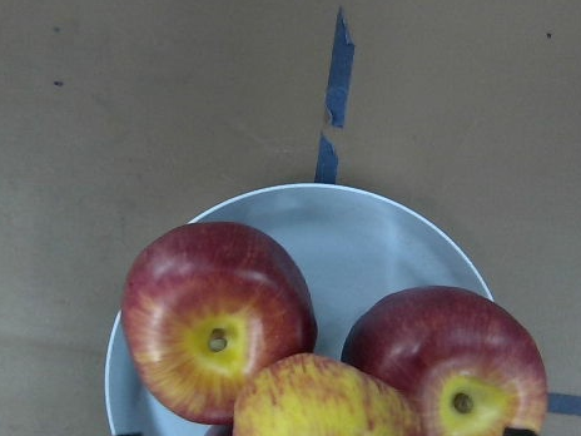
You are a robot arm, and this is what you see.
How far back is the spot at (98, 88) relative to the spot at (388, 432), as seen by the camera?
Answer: approximately 107 mm
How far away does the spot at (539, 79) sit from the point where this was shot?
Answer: approximately 275 mm
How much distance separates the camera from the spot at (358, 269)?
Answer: approximately 270 mm
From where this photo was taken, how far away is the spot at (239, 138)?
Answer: approximately 268 mm
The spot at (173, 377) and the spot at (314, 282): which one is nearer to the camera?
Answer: the spot at (173, 377)
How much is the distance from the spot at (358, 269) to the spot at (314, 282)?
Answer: approximately 21 mm
